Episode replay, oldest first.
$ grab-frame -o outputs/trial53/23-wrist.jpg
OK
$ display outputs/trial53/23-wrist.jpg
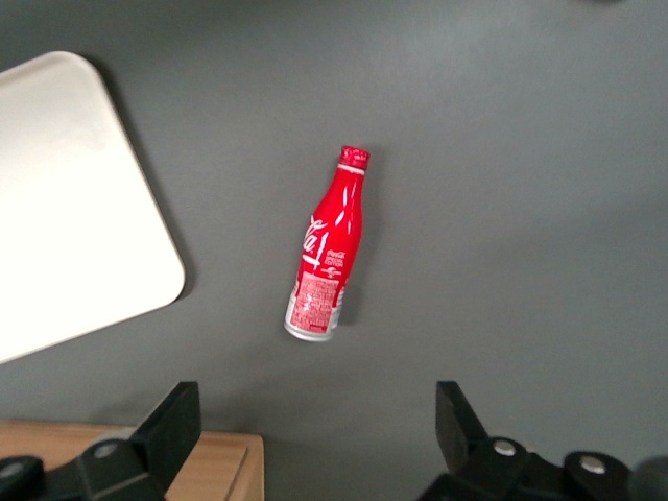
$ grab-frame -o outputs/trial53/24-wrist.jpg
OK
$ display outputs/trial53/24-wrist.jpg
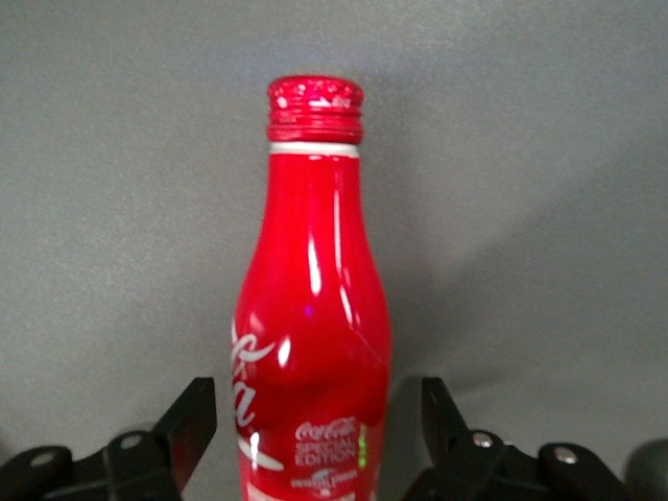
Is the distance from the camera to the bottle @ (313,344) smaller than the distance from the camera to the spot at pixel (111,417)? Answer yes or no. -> yes
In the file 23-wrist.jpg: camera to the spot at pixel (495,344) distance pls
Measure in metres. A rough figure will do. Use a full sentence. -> The photo places the spot at pixel (495,344) at a depth of 0.43 m.
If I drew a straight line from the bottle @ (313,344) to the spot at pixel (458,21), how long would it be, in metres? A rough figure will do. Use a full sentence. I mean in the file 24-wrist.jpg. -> Taking depth into account, the bottle @ (313,344) and the spot at pixel (458,21) are 0.12 m apart.
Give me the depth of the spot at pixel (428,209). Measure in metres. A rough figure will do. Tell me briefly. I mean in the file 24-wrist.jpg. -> The depth of the spot at pixel (428,209) is 0.15 m.
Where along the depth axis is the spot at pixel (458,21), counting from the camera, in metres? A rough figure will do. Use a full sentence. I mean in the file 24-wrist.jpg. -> The z-distance from the camera to the spot at pixel (458,21) is 0.13 m.
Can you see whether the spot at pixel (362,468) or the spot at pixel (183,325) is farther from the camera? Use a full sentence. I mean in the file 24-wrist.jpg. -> Of the pair the spot at pixel (362,468) and the spot at pixel (183,325), the one farther out is the spot at pixel (183,325).
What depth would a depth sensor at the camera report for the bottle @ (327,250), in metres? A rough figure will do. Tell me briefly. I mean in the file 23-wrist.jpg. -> From the lens, the bottle @ (327,250) is about 0.37 m away.
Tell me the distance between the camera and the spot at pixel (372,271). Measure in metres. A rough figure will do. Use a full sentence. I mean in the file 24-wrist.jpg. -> Looking through the camera, the spot at pixel (372,271) is about 0.12 m away.
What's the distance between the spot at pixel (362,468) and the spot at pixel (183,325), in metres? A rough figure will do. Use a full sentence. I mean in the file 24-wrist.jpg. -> Between the spot at pixel (362,468) and the spot at pixel (183,325), the distance is 0.09 m.
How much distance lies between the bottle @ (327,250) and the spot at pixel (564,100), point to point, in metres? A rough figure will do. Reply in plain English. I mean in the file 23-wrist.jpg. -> Straight-line distance, the bottle @ (327,250) to the spot at pixel (564,100): 0.27 m.
